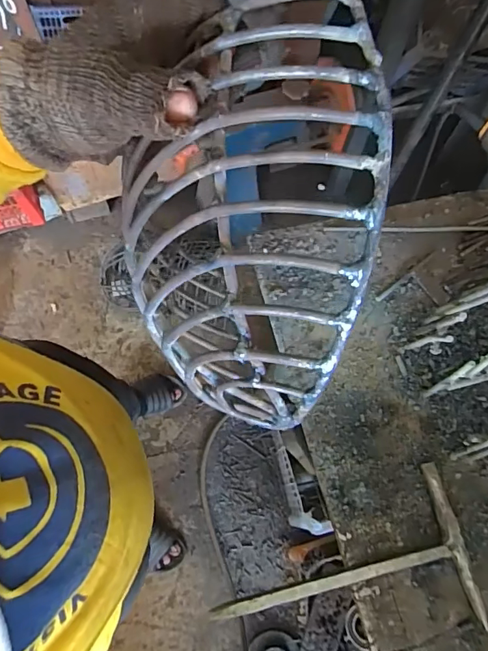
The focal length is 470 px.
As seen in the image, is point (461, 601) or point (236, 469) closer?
point (461, 601)

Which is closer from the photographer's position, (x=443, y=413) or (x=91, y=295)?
(x=443, y=413)

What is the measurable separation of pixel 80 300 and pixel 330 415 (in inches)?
44.01

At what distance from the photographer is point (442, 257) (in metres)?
0.493

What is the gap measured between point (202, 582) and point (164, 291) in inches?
44.00

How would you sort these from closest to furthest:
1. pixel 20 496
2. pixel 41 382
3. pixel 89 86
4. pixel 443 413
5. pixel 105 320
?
1. pixel 89 86
2. pixel 20 496
3. pixel 41 382
4. pixel 443 413
5. pixel 105 320

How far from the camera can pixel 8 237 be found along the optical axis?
1439 mm

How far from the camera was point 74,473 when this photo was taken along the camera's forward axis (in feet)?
0.950

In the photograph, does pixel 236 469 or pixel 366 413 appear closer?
pixel 366 413

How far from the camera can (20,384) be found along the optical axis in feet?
0.974

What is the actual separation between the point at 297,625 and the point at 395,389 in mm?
909

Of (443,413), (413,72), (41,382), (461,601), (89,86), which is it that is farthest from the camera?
(413,72)

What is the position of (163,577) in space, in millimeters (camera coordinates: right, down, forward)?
(-199, 626, 1154)

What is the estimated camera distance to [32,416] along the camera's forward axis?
285 mm

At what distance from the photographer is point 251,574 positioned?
3.764 feet

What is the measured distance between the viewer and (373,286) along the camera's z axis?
47.7cm

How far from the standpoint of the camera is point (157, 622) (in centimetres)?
111.2

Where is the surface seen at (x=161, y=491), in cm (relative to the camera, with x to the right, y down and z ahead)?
(-21.5, 43.5, 121.8)

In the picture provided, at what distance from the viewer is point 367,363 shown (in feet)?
1.478

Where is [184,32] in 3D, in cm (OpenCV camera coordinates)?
(-3.0, -14.7, 23.9)

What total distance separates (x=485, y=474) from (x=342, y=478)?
0.135 m

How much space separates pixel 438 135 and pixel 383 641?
1.239 metres

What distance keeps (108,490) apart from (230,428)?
971 mm
